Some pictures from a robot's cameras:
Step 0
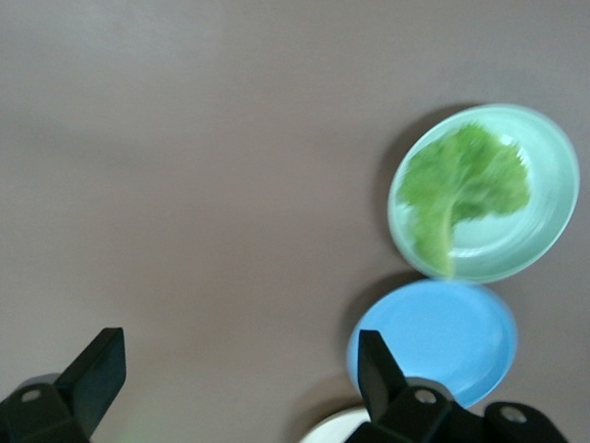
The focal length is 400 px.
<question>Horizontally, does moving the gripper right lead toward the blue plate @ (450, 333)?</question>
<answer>yep</answer>
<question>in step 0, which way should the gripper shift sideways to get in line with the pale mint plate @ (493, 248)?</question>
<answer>right</answer>
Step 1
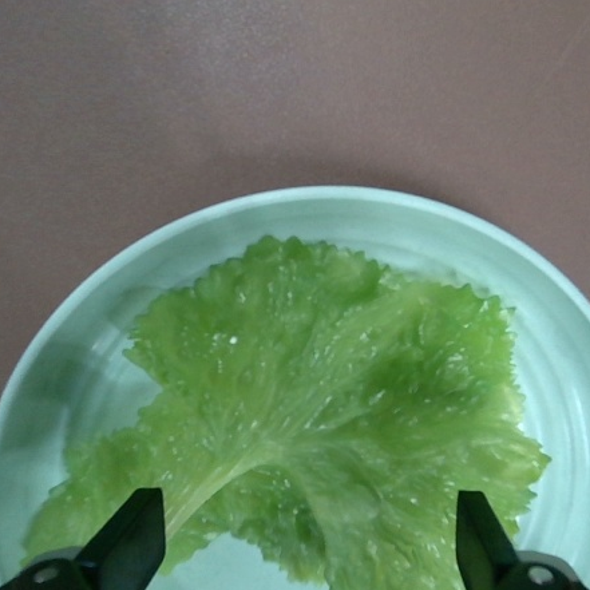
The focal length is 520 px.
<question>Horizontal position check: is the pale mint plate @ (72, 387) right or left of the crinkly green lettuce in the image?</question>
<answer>left</answer>
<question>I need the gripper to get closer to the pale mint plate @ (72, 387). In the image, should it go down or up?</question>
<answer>up</answer>
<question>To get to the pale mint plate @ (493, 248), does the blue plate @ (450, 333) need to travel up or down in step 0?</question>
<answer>up</answer>
